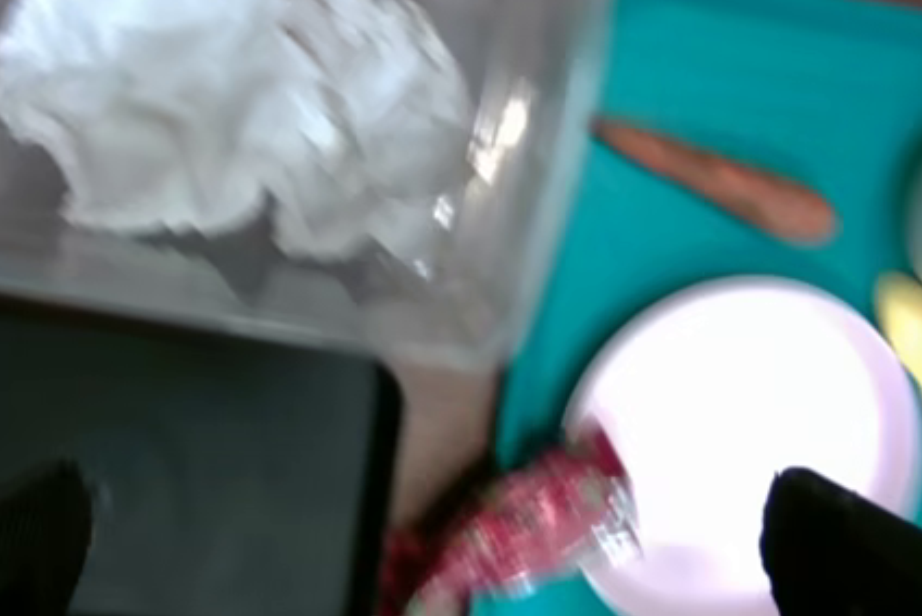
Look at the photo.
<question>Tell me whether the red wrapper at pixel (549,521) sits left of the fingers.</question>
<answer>nope</answer>
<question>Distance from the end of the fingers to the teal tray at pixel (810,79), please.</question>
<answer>33.4 centimeters</answer>
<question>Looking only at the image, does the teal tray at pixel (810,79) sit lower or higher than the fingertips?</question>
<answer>higher</answer>
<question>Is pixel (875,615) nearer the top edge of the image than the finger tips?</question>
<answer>nope</answer>
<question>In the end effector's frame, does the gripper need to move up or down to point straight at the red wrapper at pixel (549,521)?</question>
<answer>down</answer>
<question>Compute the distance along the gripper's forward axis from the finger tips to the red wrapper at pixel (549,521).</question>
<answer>15.9 centimeters</answer>
